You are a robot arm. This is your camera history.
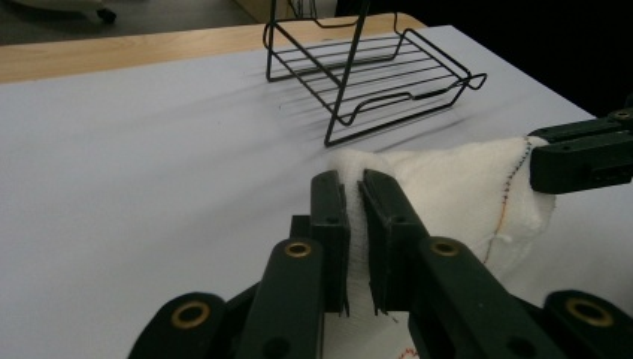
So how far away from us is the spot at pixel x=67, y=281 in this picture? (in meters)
0.175
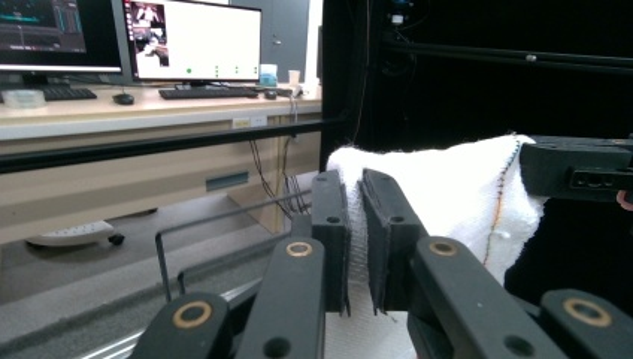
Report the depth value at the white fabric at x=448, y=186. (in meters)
0.125
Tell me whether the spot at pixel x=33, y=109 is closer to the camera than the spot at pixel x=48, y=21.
Yes
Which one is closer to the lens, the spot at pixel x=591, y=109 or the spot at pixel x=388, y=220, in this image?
spot at pixel x=388, y=220
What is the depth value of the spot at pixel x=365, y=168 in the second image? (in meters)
0.115
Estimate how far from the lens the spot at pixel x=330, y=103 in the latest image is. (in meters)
1.373
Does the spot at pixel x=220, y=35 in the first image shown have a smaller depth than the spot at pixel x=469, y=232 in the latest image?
No
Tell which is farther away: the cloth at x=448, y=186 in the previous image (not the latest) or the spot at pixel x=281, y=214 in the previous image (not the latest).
spot at pixel x=281, y=214 in the previous image (not the latest)
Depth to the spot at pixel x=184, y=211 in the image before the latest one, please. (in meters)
0.219
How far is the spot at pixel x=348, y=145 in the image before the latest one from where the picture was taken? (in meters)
0.300
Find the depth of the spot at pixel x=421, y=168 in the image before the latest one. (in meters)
0.128
